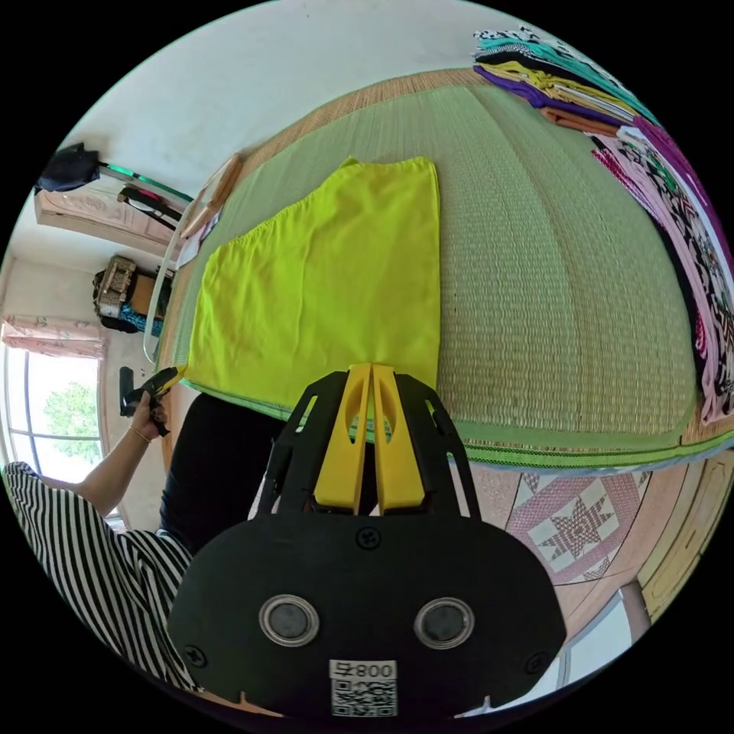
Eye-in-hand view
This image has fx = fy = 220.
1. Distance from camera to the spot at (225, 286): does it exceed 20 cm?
Yes
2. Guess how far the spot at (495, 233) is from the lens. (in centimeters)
About 19.9 cm
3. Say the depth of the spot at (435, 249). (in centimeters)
About 22.7 cm
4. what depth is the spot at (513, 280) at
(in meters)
About 0.188 m
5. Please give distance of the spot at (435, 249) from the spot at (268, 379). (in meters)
About 0.297 m
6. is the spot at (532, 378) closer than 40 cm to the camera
Yes
